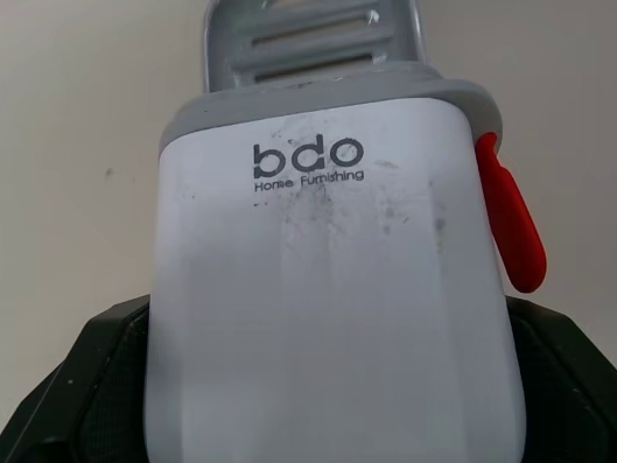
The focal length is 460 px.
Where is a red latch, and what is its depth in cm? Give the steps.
Location: (512, 224)
Edges: (480, 139), (536, 288)
Size in pixels = √((536 − 480)² + (288 − 139)²) = 159 px
Physical size ≈ 3.1 cm
Depth = focal length × physical size ÷ size in pixels = 460 × 3.1 ÷ 159 = 9.0 cm
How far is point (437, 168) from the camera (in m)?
0.08
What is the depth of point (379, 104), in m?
0.08
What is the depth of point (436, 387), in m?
0.07
